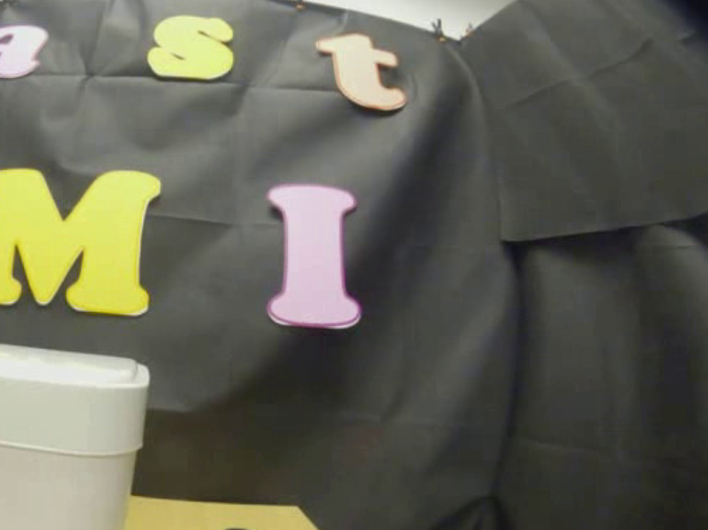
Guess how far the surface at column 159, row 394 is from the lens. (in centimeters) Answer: 68 cm
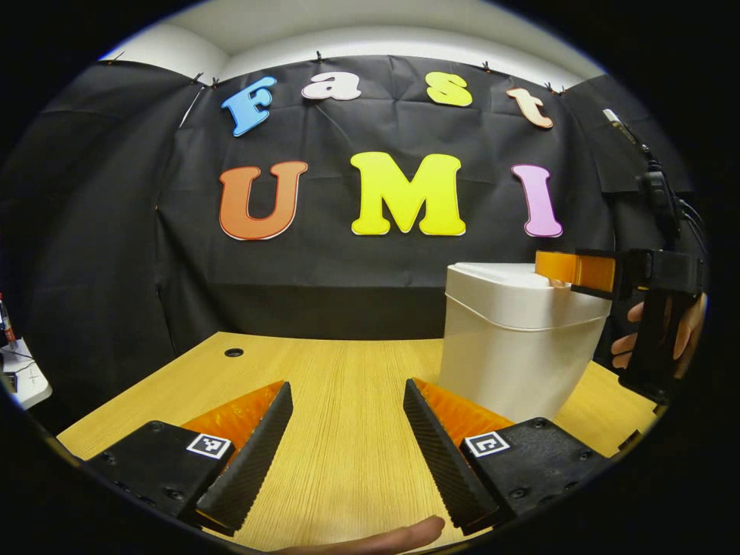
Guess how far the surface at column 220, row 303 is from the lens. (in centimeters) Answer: 62 cm
